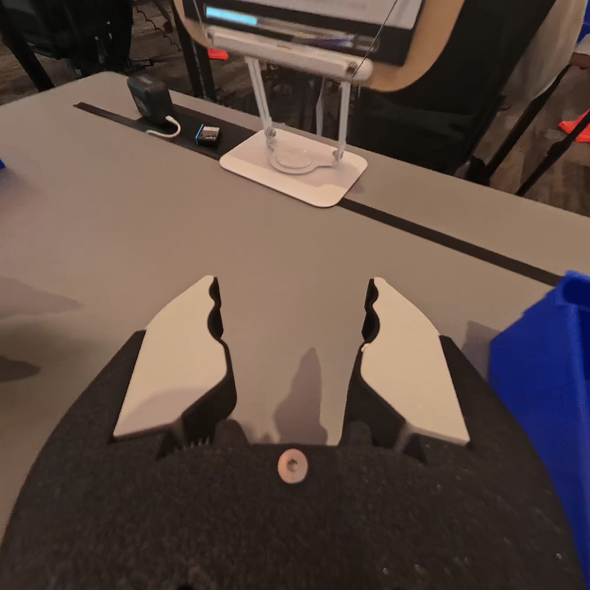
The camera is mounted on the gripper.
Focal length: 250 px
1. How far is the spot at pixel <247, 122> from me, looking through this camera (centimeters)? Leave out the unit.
51.5
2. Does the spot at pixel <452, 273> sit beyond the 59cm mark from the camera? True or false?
false
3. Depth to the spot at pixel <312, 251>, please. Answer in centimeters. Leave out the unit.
32.9
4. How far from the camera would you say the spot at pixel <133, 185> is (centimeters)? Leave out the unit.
39.0
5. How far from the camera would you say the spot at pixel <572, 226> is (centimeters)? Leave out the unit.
37.0
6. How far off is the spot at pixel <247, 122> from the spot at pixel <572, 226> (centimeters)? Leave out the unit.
59.2
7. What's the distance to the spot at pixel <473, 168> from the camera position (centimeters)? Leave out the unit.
157.6
